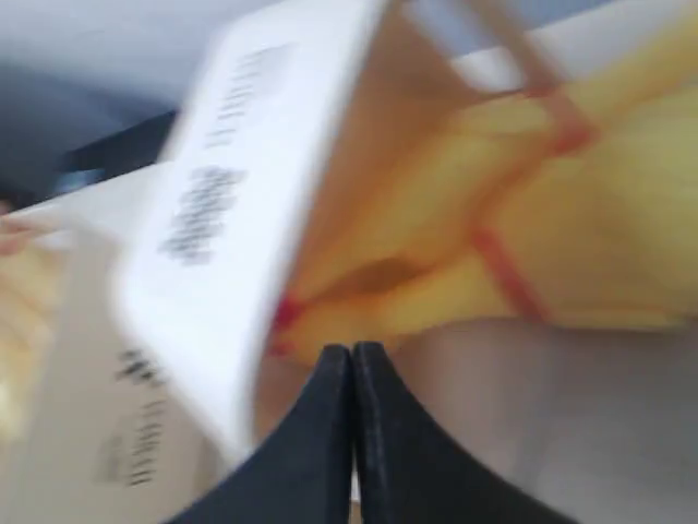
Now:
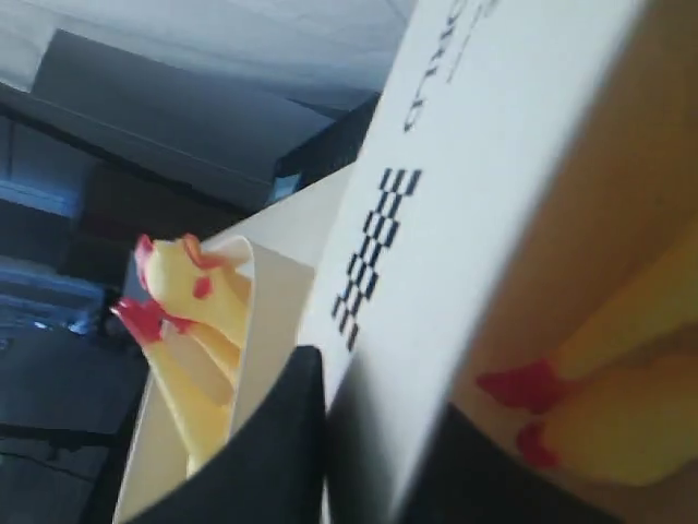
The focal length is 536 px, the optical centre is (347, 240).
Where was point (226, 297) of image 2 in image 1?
[30, 260]
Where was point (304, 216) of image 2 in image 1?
[109, 205]
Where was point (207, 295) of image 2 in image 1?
[12, 254]
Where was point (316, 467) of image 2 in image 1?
on the gripper
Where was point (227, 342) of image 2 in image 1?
[22, 303]
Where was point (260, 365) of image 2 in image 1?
[68, 307]
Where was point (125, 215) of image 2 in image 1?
out of view
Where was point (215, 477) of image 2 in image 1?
on the gripper
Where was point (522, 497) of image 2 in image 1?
on the gripper
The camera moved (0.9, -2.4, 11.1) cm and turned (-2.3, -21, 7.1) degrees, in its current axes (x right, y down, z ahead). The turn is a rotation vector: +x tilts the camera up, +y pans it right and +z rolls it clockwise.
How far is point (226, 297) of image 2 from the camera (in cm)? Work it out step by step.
In image 1: (30, 260)
Lens distortion: small
Without the rotation = (30, 260) rotated by (2.3, 21, -7.1) degrees = (259, 260)
Disparity in y = 260 - 297 = -37 px
Pixels from centre = 260 - 240 = 20 px
Depth = (focal length * move down - pixels from centre * move ahead) / disparity = (536 * (-2.4) - 20 * 11.1) / (-37) = (-1286.4 - 222) / (-37) = -1508.4 / (-37) = 40.8 cm
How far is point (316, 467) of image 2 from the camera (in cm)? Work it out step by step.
In image 1: it moves with the camera, so can't triangulate
Depth by eye: about 9.3 cm
